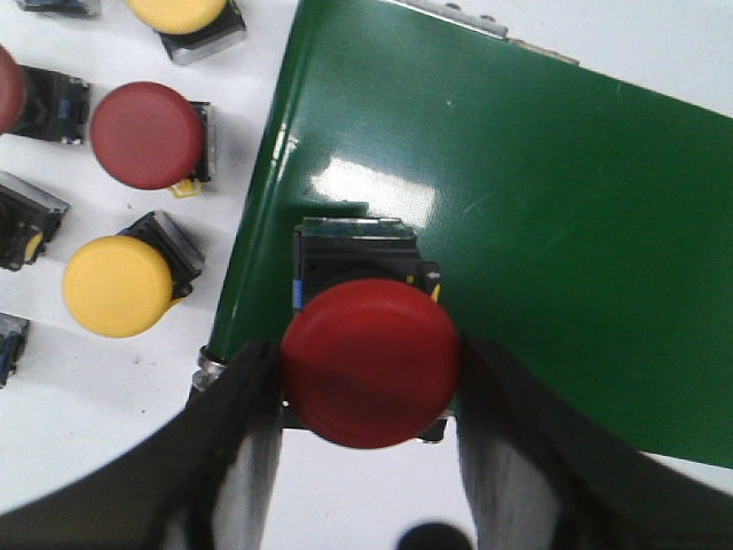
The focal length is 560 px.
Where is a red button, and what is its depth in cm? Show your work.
Position in the image: (372, 348)
Opposite edges: (282, 363), (457, 363)
Span in pixels = 457 - 282 = 175 px
Physical span ≈ 3.9 cm
Depth = focal length × physical span / span in pixels = 560 × 3.9 / 175 = 12.5 cm
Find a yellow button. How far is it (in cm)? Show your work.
Position in the image: (118, 281)
Opposite edges: (117, 236), (117, 337)
Span in pixels = 337 - 236 = 101 px
Physical span ≈ 3.8 cm
Depth = focal length × physical span / span in pixels = 560 × 3.8 / 101 = 21.1 cm
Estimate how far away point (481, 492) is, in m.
0.107
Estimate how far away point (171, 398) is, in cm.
29.2
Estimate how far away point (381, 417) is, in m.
0.124
